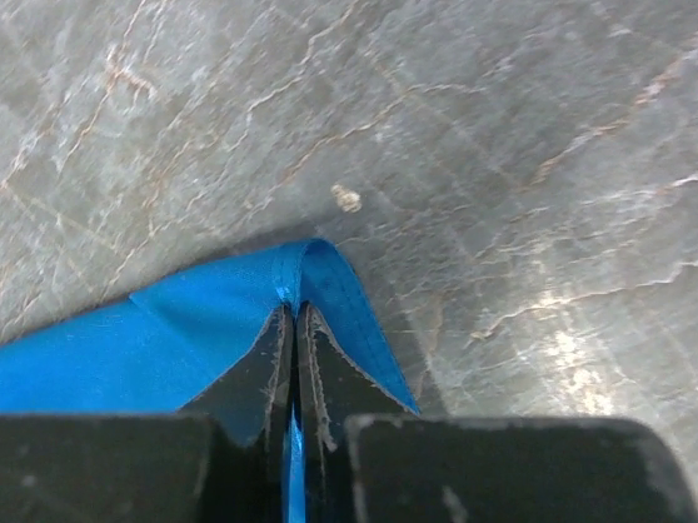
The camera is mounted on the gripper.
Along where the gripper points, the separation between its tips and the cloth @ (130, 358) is 0.7 inches.
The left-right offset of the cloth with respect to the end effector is 2.5 inches left.
